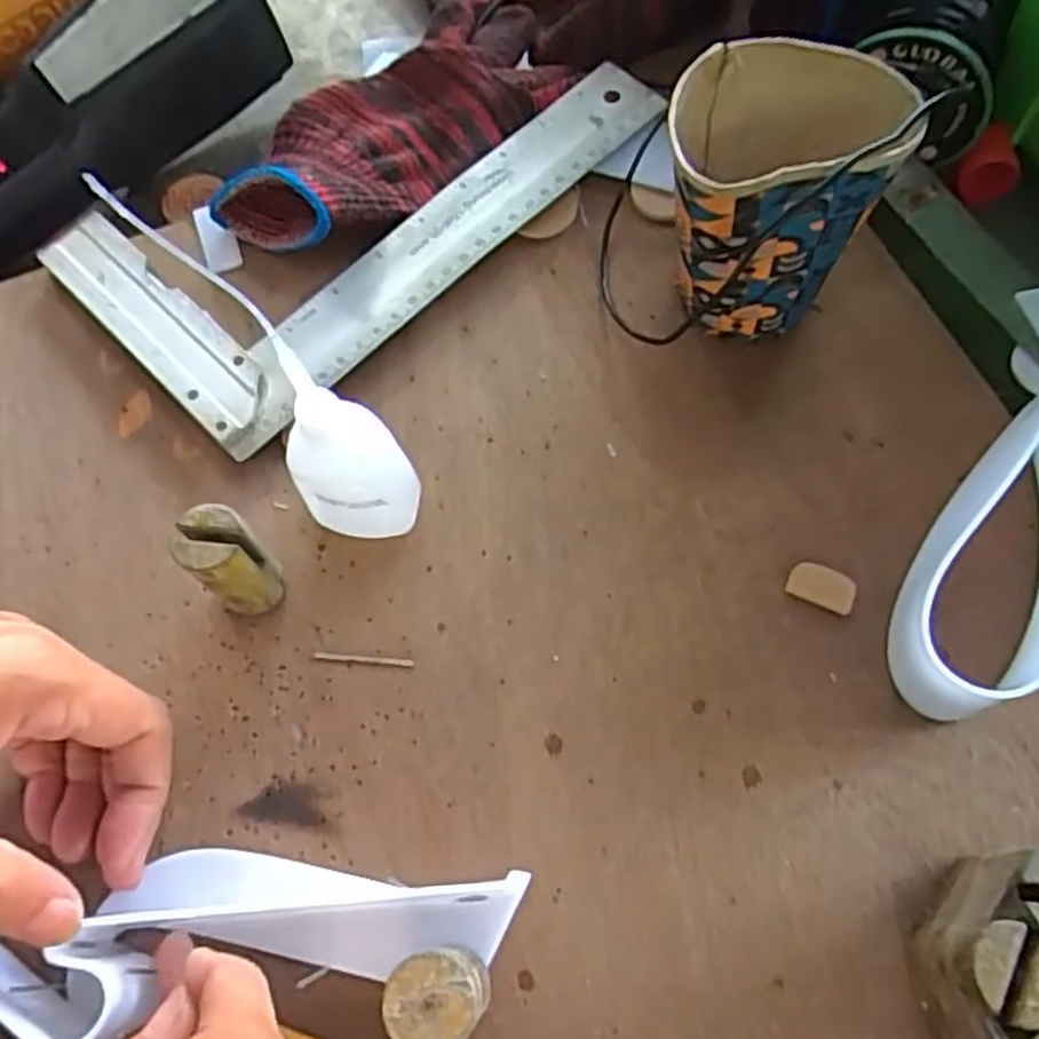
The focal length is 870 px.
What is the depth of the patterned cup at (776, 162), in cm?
32.9
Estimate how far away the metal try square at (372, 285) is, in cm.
39.8
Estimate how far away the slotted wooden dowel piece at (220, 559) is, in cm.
31.1
